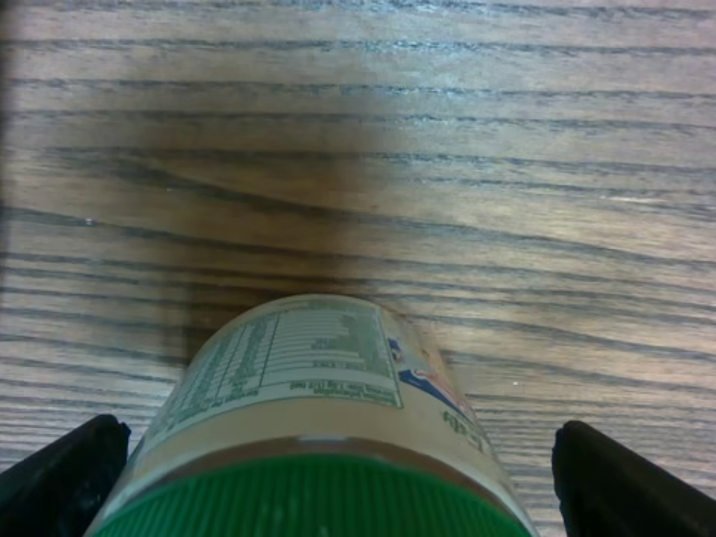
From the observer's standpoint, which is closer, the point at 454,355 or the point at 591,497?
the point at 591,497

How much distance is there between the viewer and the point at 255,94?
0.101 metres

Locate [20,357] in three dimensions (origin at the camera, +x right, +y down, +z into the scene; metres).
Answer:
(-0.079, 0.021, 0.112)

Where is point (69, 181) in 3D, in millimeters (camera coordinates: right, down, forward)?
(-62, -19, 103)

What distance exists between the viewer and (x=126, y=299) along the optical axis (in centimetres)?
11.0

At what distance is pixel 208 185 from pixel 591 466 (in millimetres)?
92

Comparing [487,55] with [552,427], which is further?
[552,427]

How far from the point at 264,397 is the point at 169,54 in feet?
0.241

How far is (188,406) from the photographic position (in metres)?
0.073

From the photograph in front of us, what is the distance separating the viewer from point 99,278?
0.357ft

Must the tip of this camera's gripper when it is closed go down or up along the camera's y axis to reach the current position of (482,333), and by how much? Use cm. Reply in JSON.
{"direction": "up", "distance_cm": 1.9}

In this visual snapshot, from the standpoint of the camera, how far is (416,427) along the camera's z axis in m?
0.066

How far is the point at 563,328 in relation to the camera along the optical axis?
0.120m

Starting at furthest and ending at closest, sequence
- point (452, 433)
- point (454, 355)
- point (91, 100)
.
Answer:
point (454, 355)
point (91, 100)
point (452, 433)

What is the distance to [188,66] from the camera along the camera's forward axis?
0.325 feet

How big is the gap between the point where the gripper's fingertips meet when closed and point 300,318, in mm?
27

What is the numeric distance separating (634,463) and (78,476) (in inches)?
3.48

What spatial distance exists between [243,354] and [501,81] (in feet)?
0.255

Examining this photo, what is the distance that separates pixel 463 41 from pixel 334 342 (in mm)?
68

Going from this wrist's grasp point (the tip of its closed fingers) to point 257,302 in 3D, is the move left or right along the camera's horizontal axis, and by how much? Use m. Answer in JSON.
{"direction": "left", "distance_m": 0.022}

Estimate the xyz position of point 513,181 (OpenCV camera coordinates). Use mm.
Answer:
(35, -20, 110)

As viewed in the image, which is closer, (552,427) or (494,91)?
(494,91)

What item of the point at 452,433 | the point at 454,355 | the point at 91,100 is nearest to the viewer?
the point at 452,433

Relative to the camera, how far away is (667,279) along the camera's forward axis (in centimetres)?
11.8

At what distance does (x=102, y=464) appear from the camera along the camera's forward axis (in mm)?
85

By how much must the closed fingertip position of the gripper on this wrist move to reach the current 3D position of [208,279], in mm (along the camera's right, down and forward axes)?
(-33, -32, 16)

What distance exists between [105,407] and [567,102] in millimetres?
129
